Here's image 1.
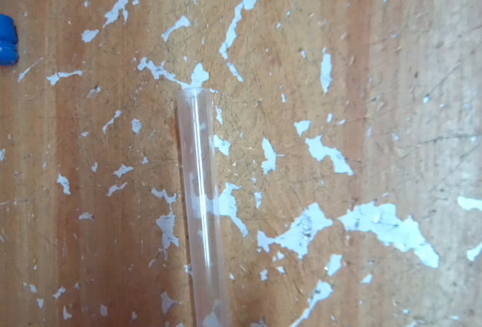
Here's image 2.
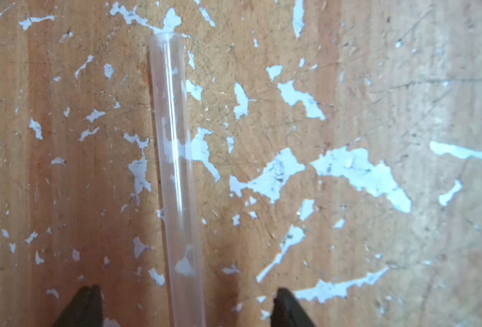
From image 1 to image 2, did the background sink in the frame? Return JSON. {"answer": "no"}
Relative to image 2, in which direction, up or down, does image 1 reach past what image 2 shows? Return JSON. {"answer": "up"}
